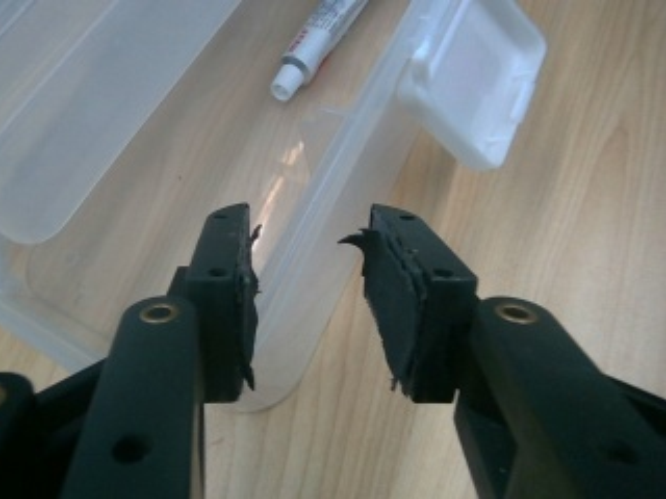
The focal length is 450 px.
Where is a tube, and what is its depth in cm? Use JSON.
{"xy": [311, 42], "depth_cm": 26.4}
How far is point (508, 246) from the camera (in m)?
0.211
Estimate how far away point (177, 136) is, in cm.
28.1
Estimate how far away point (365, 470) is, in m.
0.183
